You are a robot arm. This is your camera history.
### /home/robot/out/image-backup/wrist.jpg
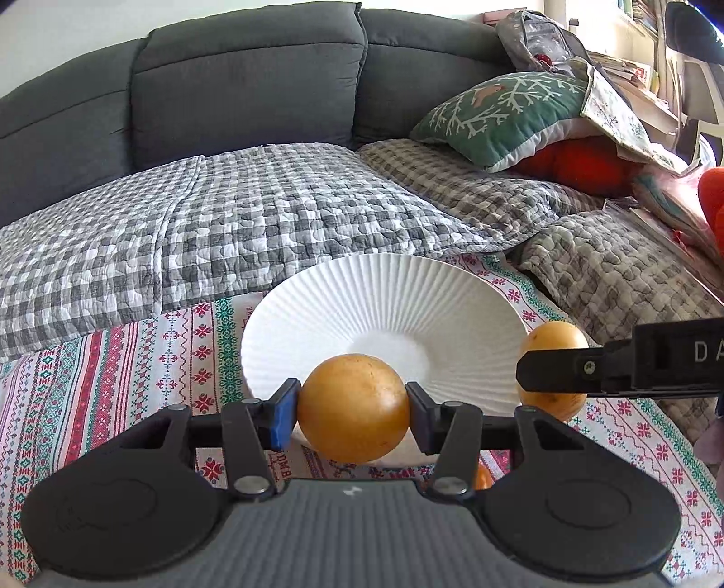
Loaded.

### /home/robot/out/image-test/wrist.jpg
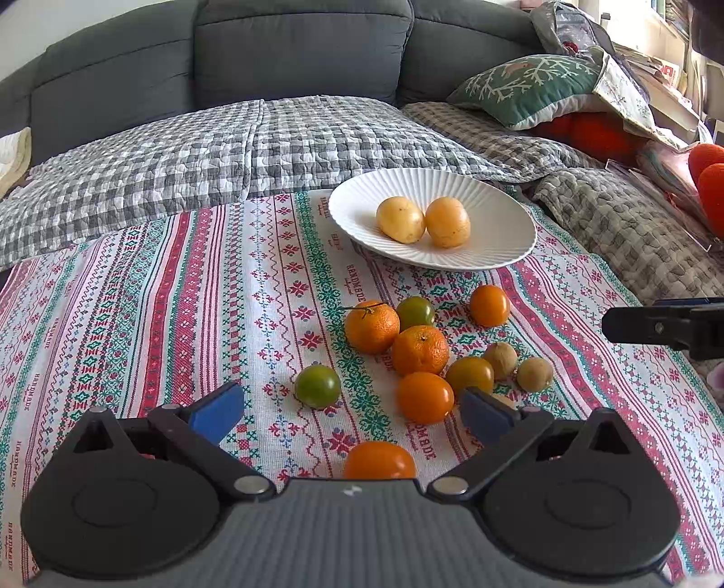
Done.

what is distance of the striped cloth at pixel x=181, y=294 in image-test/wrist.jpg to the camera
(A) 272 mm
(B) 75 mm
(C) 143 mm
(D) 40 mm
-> (A)
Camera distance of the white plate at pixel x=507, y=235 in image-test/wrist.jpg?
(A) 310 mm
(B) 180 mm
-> (A)
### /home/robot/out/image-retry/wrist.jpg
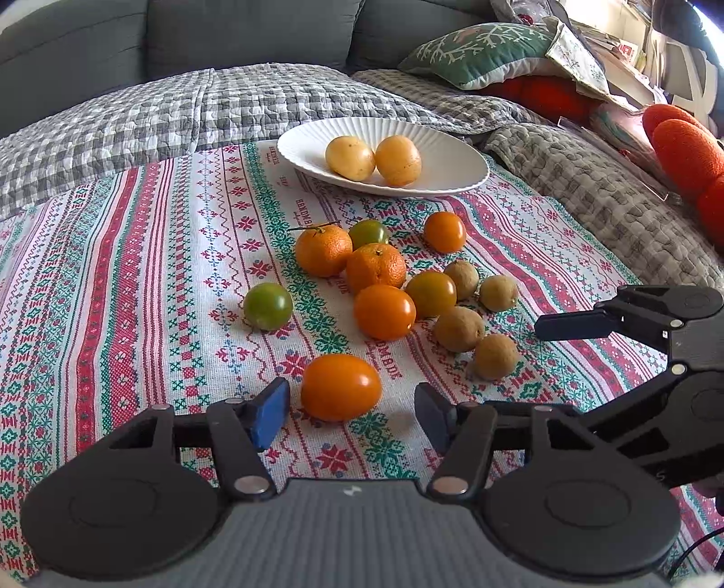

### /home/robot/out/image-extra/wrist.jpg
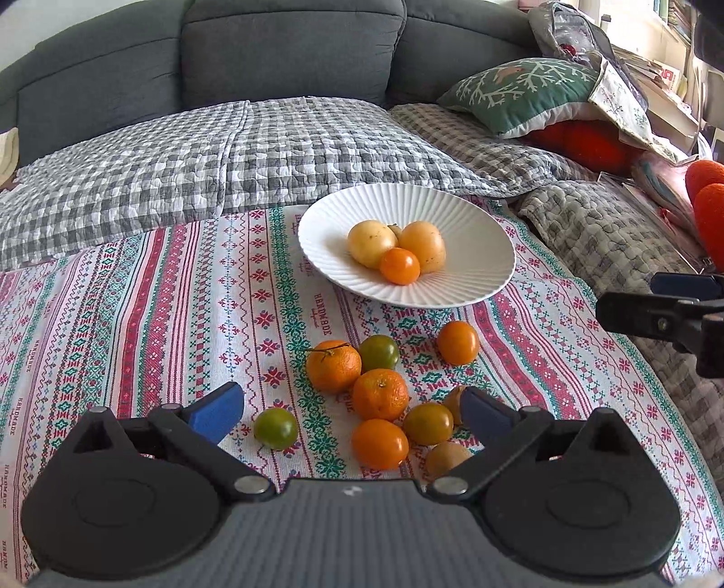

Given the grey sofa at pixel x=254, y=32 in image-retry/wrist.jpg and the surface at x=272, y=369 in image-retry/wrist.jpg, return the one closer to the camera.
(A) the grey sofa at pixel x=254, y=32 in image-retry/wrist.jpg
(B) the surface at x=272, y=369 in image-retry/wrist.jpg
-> (B)
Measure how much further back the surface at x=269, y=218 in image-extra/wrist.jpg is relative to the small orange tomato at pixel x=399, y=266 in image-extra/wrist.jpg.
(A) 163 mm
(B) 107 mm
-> (B)
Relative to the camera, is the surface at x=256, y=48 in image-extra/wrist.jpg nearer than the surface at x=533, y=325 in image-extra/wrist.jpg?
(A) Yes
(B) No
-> (B)
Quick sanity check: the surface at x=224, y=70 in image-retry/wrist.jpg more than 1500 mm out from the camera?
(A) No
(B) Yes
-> (A)
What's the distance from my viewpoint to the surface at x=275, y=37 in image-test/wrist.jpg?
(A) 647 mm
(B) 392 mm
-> (A)
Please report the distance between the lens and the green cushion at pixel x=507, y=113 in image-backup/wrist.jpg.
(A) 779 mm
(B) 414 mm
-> (B)
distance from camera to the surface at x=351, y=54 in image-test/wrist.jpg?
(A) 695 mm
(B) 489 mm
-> (A)
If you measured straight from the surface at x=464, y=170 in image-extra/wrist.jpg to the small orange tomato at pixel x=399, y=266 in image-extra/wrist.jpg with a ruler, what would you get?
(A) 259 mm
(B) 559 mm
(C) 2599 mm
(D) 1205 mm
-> (A)
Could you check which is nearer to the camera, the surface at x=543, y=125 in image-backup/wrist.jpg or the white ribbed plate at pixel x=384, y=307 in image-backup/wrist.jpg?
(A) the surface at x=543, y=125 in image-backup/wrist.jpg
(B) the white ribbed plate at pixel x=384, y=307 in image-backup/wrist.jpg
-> (B)
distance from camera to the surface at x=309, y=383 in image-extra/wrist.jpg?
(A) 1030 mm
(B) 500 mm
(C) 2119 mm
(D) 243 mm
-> (D)
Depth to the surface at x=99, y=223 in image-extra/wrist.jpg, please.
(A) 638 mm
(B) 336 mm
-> (B)
